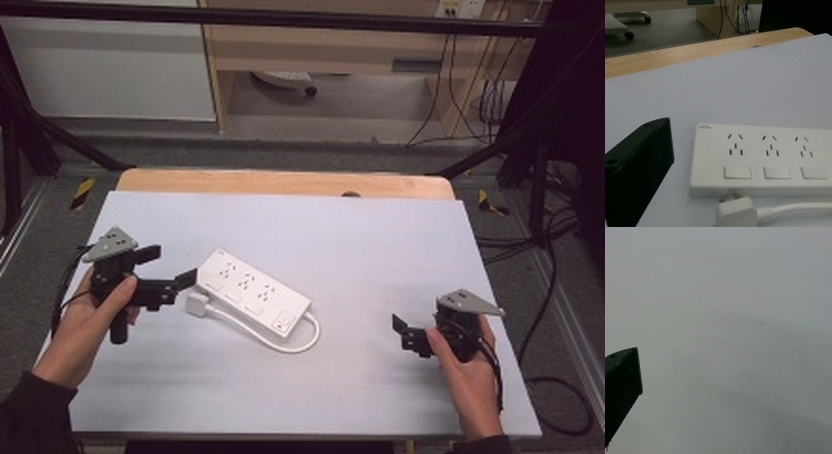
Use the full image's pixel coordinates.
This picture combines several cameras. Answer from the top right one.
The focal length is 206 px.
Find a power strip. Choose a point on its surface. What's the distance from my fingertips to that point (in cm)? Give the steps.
Where the fingertips would meet: pixel (758, 127), depth ≈ 11.4 cm
Power strip: pixel (777, 158), depth ≈ 24.1 cm
Forward = object depth - fingertip depth = 24.1 - 11.4 = 12.7 cm
Right of the fingertips ≈ 3.3 cm
Down from the fingertips ≈ 4.5 cm
Distance = √(forward² + right² + down²) = √(12.7² + 3.3² + 4.5²) = 13.9 cm
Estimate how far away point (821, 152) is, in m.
0.259
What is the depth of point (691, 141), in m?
0.269
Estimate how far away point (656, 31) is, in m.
1.771
